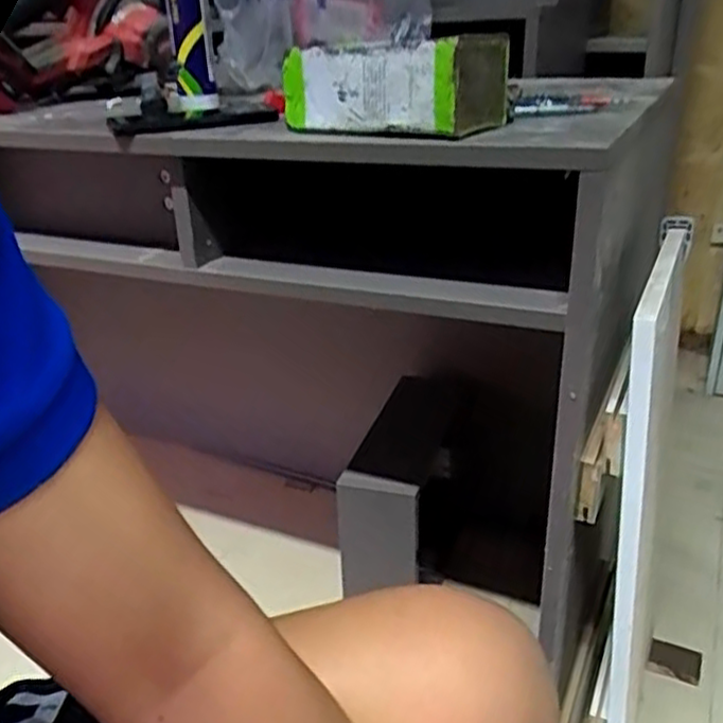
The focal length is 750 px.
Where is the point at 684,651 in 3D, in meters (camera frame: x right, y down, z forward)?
(0.474, 0.426, 1.103)

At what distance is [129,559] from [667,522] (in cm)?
126.1

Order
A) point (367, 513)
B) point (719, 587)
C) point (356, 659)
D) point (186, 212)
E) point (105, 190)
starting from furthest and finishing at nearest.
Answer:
point (719, 587) > point (367, 513) > point (105, 190) > point (186, 212) > point (356, 659)

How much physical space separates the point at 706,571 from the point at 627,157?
0.936 meters

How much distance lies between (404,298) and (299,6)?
528 mm

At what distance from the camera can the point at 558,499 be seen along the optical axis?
2.313ft

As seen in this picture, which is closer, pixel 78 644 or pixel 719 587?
pixel 78 644

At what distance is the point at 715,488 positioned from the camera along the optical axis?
147.3cm

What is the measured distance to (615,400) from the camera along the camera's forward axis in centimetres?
68.6

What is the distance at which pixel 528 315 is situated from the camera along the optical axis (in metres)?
0.651

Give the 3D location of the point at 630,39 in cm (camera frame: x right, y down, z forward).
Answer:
(45.8, -54.9, 128.1)

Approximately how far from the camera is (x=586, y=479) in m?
0.697

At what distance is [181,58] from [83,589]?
29.27 inches

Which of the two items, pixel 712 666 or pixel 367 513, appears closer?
pixel 367 513

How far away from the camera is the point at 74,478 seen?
0.283 m

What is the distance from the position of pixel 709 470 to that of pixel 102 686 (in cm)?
146.9

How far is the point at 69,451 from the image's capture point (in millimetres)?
279

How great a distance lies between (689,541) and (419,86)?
1054 mm

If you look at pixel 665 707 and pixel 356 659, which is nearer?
pixel 356 659

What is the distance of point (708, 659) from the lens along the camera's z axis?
43.29 inches

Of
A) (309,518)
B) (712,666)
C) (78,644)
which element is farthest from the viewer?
(309,518)

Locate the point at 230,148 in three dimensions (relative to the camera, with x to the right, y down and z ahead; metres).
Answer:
(-0.121, -0.196, 0.694)

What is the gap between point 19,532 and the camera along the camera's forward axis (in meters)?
0.268
